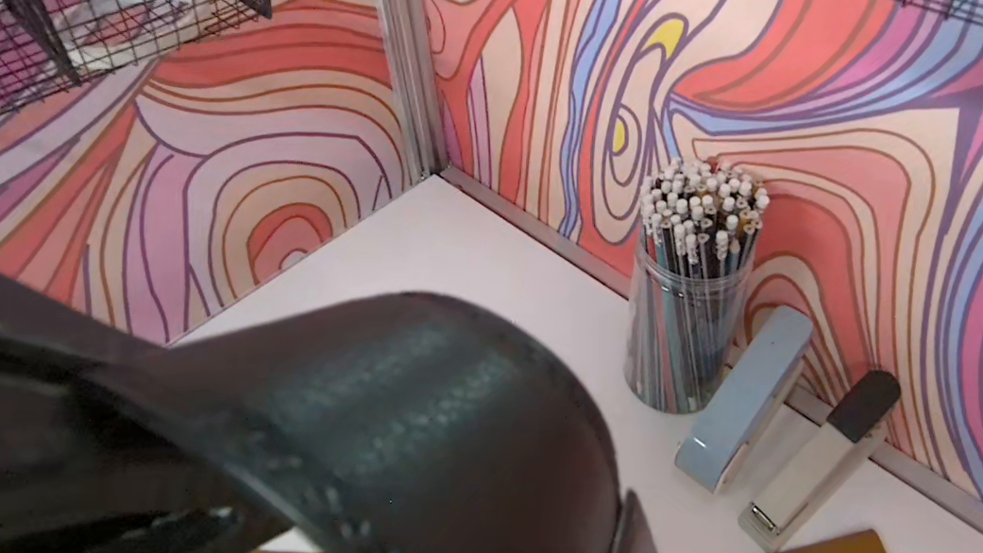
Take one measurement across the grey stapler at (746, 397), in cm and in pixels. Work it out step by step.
Actual span ≈ 15.1 cm
Opposite edges: (693, 477), (802, 315)
Span in pixels = √((802 - 693)² + (477 - 315)²) = 195 px
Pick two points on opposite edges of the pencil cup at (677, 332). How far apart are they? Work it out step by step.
Actual span ≈ 7.7 cm
Opposite edges: (631, 322), (729, 344)
Span in pixels = √((729 - 631)² + (344 - 322)²) = 100 px
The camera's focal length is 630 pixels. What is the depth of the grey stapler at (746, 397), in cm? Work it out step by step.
Distance from the camera = focal length × actual span / span in pixels = 630 × 15.1 / 195 = 48.8 cm
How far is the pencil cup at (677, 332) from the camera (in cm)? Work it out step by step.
Distance from the camera = focal length × actual span / span in pixels = 630 × 7.7 / 100 = 48.5 cm
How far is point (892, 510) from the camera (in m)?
0.478
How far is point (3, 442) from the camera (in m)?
0.067
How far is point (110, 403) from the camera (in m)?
0.076
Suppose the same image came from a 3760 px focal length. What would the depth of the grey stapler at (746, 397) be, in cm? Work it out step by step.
Distance from the camera = focal length × actual span / span in pixels = 3760 × 15.1 / 195 = 291.2 cm
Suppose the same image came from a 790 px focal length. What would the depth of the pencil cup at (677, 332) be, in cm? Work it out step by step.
Distance from the camera = focal length × actual span / span in pixels = 790 × 7.7 / 100 = 60.8 cm
